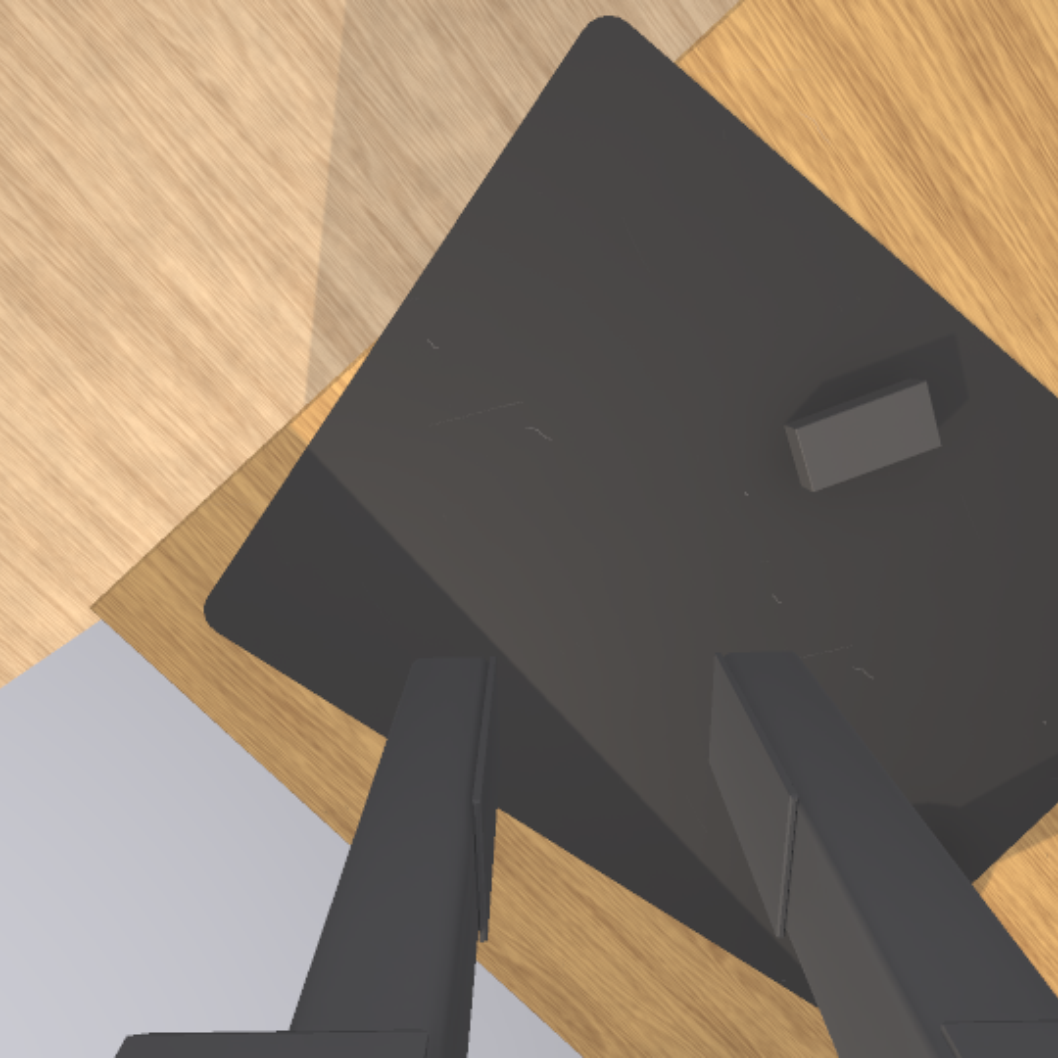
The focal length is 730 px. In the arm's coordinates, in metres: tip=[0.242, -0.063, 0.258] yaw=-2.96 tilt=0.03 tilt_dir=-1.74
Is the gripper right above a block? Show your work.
Block: pixel (863, 433)
Going straight down, the gripper lands at: (550, 448)
Error right in the image ≈ 0.150 m
Error up in the image ≈ 0.006 m
Image right, in the arm's axes = (cos(yaw), sin(yaw)) = (cos(-2.96), sin(-2.96)) = (-0.984, -0.181)
Image up, in the arm's axes = (-sin(yaw), cos(yaw)) = (0.181, -0.984)
Move = error right × image right + error up × image up = 0.150 × (-0.984, -0.181) + 0.006 × (0.181, -0.984) = (-0.147, -0.033) m
New position = tip + move = (0.242, -0.063) + (-0.147, -0.033) = (0.095, -0.096) m
Length of the move = √((-0.147)² + (-0.033)²) = 0.151 m
Lined up (within 0.02 m)? 0.151 ≥ 0.02, so no
